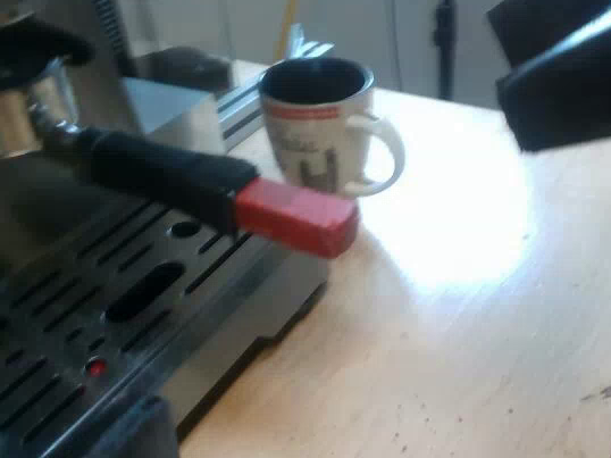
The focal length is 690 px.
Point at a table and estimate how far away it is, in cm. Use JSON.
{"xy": [477, 363], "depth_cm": 40.3}
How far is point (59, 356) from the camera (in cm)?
33.8
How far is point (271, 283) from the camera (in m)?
0.400
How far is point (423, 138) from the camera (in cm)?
62.3
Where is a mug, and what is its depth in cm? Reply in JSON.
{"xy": [323, 127], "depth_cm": 46.1}
